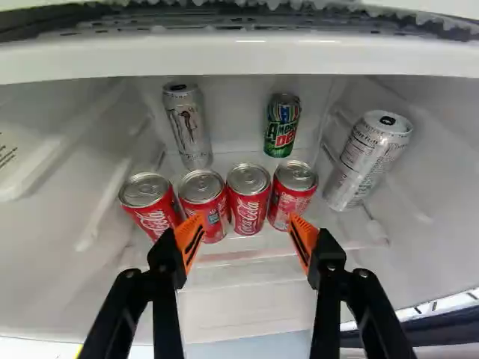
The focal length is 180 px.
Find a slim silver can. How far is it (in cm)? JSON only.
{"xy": [188, 127], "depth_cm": 29.9}
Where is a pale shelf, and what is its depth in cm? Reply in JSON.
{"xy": [272, 252], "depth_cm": 26.6}
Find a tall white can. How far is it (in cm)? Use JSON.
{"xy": [368, 161], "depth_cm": 22.8}
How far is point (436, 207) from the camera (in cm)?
20.1
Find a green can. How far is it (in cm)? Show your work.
Pixel: (283, 126)
Opposite edges: (278, 157), (286, 92)
Apparent size = √((286 - 278)² + (157 - 92)²) = 65 px
Actual size ≈ 12.7 cm
Depth = focal length · actual size / apparent size = 180 · 12.7 / 65 = 35.2 cm
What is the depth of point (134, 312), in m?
0.110
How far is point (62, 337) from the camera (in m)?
0.161
